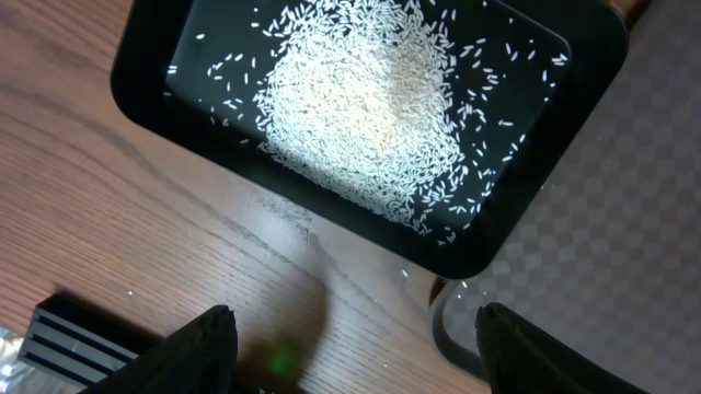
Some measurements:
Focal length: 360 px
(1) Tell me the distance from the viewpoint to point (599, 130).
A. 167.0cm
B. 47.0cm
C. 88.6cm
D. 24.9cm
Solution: D.
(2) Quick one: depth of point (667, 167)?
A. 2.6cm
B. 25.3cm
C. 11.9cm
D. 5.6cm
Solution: B.
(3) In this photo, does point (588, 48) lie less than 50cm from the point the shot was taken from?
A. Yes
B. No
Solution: A.
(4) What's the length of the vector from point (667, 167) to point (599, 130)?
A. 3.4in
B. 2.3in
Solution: B.
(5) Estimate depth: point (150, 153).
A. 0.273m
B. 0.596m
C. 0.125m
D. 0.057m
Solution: A.
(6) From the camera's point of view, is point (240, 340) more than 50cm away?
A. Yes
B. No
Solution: B.
